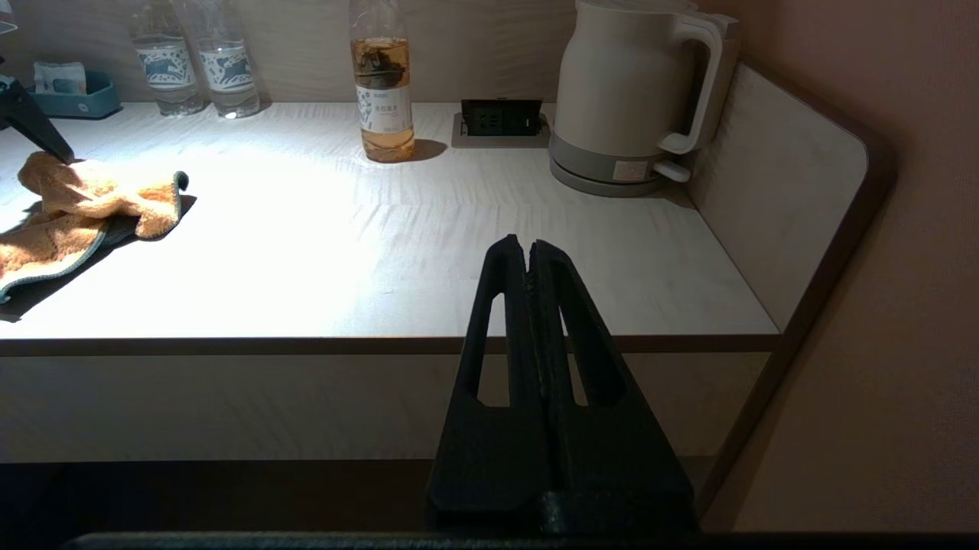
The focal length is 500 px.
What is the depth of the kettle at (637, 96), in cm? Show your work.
Physical size ~ 16.9 cm
Opposite edges: (559, 80), (719, 114)
Size in the image = sqrt((719 - 559)**2 + (114 - 80)**2) = 164 px
Distance = focal length * physical size / size in the image = 500 * 16.9 / 164 = 51.5 cm
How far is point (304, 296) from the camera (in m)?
0.413
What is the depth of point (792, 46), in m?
0.399
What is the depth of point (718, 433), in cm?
47.2
